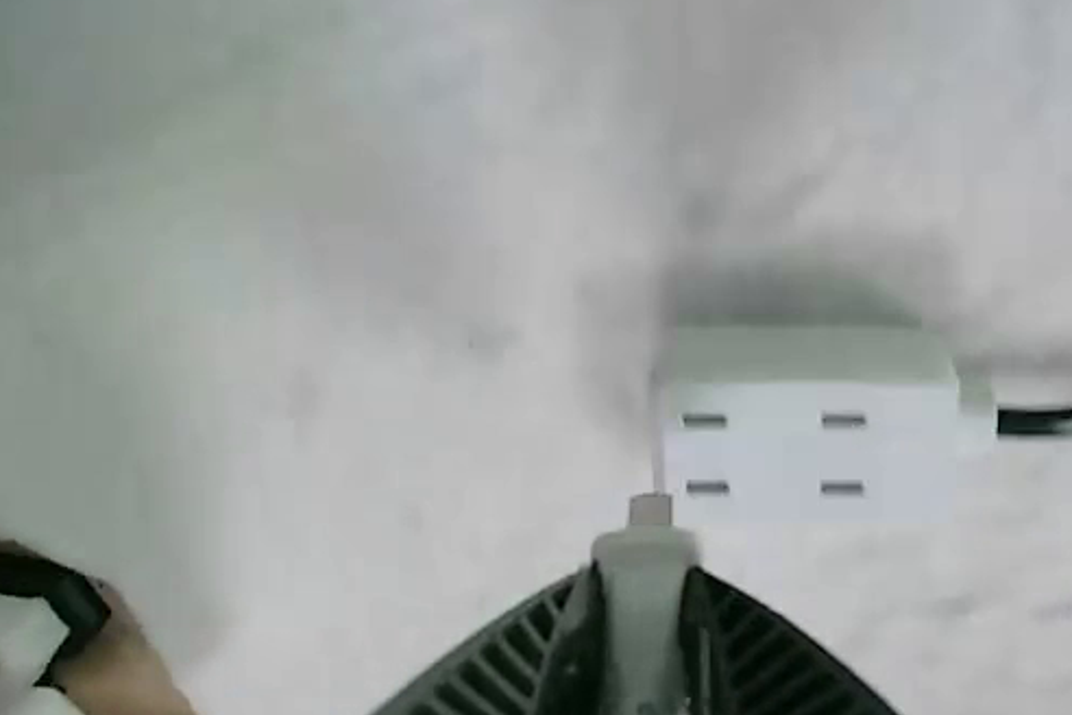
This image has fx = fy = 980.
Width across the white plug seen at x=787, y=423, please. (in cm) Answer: My estimate is 3.4 centimeters.
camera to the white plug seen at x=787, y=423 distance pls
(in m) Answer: The white plug seen at x=787, y=423 sits about 0.165 meters away.
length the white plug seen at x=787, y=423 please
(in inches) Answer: About 2.4 inches.
